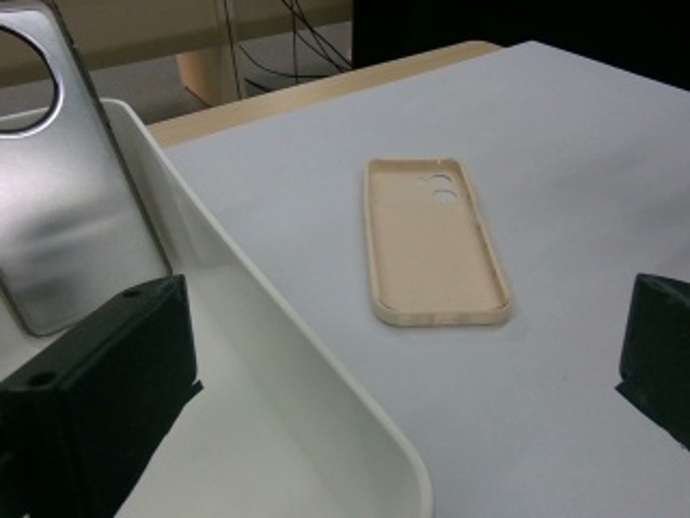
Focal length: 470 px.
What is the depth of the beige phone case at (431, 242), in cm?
32.0
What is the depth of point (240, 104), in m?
0.530
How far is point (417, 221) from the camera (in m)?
0.336
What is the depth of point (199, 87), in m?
1.959
